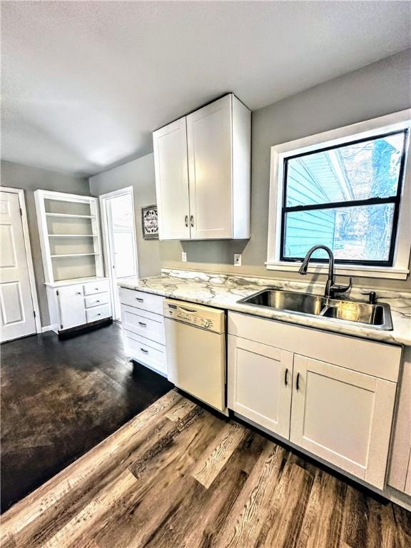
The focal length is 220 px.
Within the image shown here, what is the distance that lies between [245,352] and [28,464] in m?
1.52

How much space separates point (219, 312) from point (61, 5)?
1772 millimetres

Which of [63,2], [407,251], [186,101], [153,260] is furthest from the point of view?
[153,260]

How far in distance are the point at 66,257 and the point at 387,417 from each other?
160 inches

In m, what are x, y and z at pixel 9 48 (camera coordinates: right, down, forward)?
(-1.12, -1.29, 1.25)

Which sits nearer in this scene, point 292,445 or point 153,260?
point 292,445

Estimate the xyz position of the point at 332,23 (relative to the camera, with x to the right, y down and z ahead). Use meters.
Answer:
(0.66, -1.30, 1.14)

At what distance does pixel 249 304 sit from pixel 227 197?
34.7 inches

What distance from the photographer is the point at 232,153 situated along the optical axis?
1.70m

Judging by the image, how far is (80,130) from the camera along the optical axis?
2.14m

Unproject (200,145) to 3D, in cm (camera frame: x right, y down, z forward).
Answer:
(-5, -109, 185)

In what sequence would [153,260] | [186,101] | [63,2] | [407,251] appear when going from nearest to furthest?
[63,2] → [407,251] → [186,101] → [153,260]

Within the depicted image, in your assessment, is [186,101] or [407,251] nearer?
[407,251]

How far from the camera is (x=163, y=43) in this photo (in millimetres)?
1252

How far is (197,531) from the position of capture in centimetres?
102

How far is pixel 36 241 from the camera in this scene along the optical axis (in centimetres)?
326

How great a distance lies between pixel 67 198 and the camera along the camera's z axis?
10.9 feet

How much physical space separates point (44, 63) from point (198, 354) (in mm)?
2168

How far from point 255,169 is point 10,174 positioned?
10.7 ft

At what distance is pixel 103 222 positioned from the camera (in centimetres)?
362

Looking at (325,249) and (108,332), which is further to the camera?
(108,332)

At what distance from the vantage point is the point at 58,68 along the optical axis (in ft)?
4.59

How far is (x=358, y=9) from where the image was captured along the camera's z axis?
108cm
